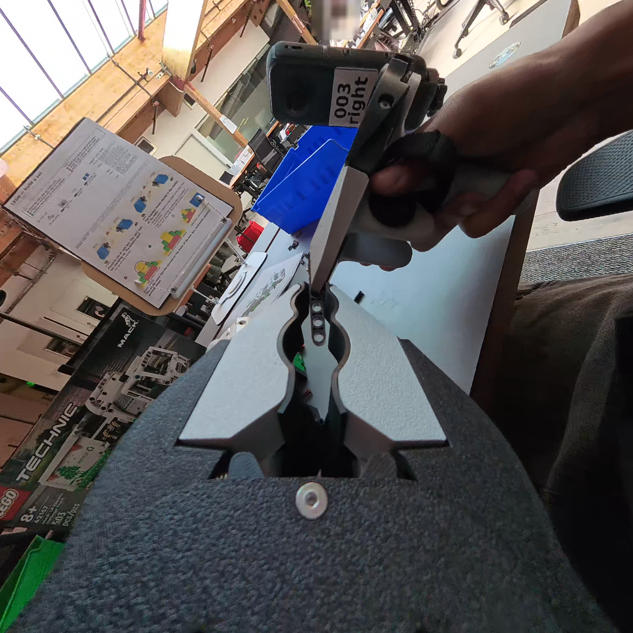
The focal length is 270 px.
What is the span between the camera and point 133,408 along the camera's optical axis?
19.46 inches

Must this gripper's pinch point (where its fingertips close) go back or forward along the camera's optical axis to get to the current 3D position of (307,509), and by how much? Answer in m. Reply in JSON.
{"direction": "back", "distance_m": 0.102}

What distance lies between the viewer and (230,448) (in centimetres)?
6.3

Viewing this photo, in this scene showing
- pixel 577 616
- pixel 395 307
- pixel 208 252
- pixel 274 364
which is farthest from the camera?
pixel 208 252

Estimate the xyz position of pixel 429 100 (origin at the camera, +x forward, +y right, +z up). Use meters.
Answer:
(0.190, 0.081, 0.155)

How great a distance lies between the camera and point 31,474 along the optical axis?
1.341 feet

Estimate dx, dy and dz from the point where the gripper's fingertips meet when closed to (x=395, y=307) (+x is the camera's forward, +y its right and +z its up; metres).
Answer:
(0.100, 0.075, -0.005)

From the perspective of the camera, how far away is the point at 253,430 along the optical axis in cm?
6.6

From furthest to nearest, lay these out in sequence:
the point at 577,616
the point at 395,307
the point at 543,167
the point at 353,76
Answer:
the point at 395,307, the point at 353,76, the point at 543,167, the point at 577,616

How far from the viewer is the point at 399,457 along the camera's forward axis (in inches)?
2.43

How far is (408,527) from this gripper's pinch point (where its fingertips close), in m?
0.119

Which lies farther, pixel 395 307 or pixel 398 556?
pixel 395 307

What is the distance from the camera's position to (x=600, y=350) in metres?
0.213

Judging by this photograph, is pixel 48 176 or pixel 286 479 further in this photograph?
pixel 48 176

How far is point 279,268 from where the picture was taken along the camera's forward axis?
55.6 cm

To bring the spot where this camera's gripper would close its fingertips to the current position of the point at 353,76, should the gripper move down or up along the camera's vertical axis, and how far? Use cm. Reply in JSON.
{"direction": "up", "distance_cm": 15.1}

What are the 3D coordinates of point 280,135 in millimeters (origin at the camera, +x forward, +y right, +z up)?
(2881, -388, 1969)

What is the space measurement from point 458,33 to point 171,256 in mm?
3939

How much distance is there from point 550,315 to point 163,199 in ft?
2.398

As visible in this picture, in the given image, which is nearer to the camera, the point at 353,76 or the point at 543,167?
the point at 543,167

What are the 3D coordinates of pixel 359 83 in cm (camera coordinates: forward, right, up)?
(18.7, 3.0, 16.4)

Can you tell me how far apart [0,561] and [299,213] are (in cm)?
147.5

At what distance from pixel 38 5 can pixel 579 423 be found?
769.8 centimetres

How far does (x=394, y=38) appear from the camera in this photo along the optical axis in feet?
12.202

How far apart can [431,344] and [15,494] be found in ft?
2.035

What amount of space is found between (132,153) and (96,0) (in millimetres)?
7664

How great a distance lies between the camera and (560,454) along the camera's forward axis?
20.1 centimetres
